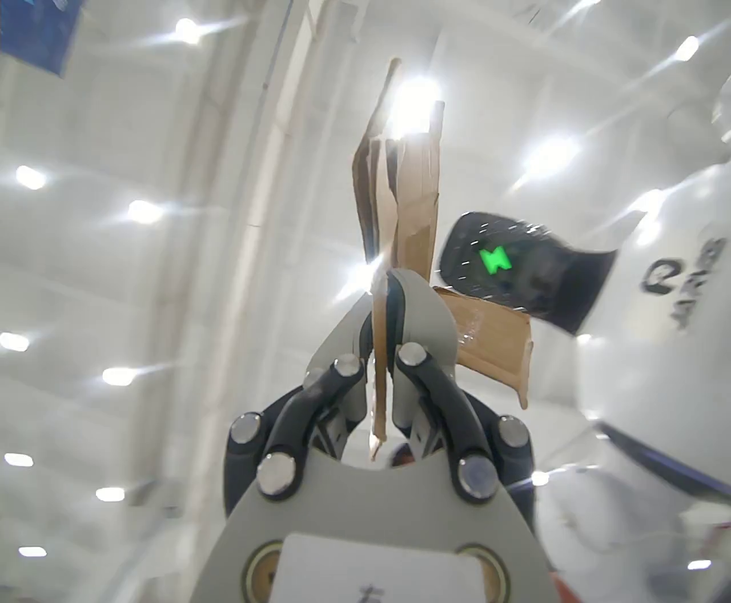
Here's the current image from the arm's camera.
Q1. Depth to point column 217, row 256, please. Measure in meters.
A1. Around 3.55 m.

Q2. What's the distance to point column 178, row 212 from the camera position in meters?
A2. Somewhere near 3.21 m.

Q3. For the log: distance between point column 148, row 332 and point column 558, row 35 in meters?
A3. Estimated: 6.36 m.

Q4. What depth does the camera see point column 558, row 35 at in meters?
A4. Estimated at 3.16 m.

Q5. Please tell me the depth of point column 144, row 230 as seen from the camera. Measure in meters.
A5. 3.14 m from the camera.

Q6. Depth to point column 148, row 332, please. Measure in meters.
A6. Roughly 3.40 m.

